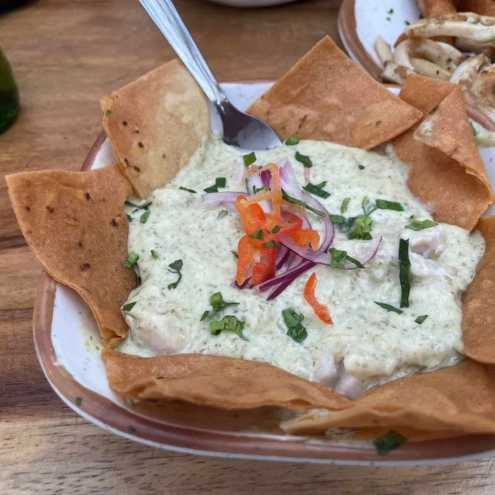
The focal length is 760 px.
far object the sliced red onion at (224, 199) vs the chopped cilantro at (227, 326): the sliced red onion
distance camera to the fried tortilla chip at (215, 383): 9.5 inches
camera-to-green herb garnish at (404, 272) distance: 10.9 inches
